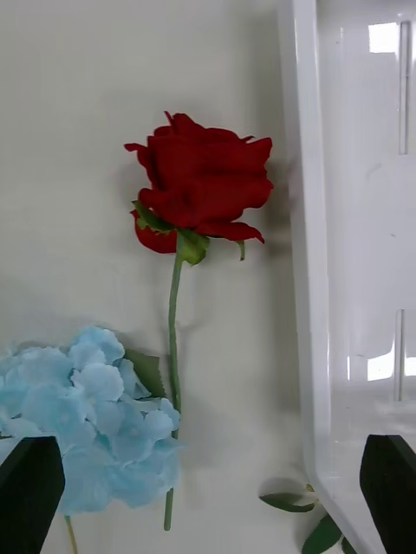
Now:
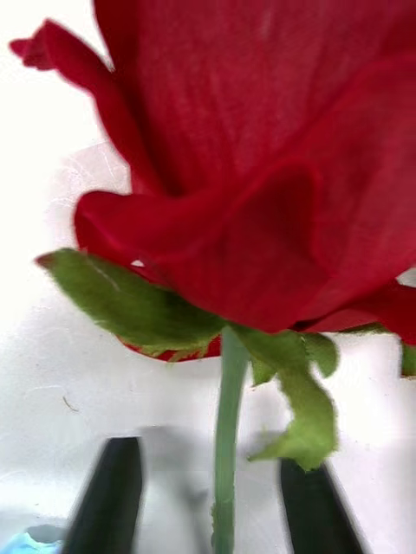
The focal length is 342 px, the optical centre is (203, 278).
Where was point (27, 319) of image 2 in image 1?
[103, 230]
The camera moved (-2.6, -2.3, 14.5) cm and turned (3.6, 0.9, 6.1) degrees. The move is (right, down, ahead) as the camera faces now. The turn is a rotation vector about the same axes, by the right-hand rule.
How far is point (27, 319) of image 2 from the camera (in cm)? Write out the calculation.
In image 1: (103, 230)
Lens distortion: small
With the camera's turn undone = (103, 230) rotated by (-3.6, -0.9, -6.1) degrees = (94, 263)
Parallax in x = 94 - 27 = 67 px
Pixels from centre = 94 - 203 = -109 px
Depth = (focal length * move right - pixels from centre * move ahead) / parallax = (342 * (-2.6) - (-109) * 14.5) / 67 = (-889.2 - (-1580.5)) / 67 = 691.3 / 67 = 10.3 cm
